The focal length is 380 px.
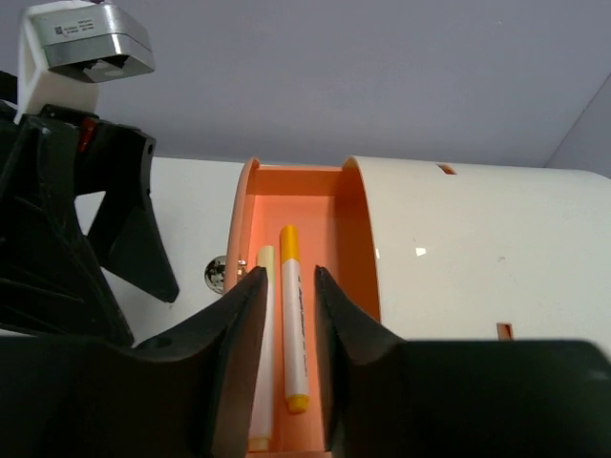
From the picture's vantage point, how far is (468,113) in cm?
55.0

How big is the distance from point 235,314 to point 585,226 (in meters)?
0.194

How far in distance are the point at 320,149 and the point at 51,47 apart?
47.0cm

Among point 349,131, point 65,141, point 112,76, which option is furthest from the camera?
point 349,131

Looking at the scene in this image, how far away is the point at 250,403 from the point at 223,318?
0.034 m

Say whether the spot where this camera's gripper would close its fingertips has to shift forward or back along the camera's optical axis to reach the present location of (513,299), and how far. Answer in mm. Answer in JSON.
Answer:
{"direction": "forward", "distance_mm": 22}

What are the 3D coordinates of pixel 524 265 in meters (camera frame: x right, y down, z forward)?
(0.106, 0.015, 0.179)

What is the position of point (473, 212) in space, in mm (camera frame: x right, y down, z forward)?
(89, -12, 198)

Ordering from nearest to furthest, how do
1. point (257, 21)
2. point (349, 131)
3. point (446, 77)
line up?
point (257, 21) < point (446, 77) < point (349, 131)

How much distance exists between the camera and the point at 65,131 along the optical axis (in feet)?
0.556

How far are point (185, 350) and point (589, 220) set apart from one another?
0.714 ft

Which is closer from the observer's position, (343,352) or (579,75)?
(343,352)

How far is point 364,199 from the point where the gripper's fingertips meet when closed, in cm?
7.6

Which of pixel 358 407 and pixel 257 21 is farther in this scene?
pixel 257 21

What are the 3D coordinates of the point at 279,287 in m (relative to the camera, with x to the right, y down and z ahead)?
(-0.017, 0.035, 0.245)

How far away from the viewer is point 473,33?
464mm

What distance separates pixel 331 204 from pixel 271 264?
0.079 metres

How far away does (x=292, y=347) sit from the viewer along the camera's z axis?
216 mm

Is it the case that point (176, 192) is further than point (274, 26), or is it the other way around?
point (176, 192)

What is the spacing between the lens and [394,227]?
18.6cm

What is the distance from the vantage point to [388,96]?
1.768 ft

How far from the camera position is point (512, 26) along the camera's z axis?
0.455 metres

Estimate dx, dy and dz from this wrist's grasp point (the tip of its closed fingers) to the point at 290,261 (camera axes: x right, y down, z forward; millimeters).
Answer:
(-4, 2, 101)

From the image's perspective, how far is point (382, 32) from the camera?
18.55 inches

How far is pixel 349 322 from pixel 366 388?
4.2 centimetres

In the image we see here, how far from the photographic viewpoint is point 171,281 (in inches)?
10.62

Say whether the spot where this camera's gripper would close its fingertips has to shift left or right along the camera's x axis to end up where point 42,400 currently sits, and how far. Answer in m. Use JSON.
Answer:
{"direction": "left", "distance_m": 0.016}
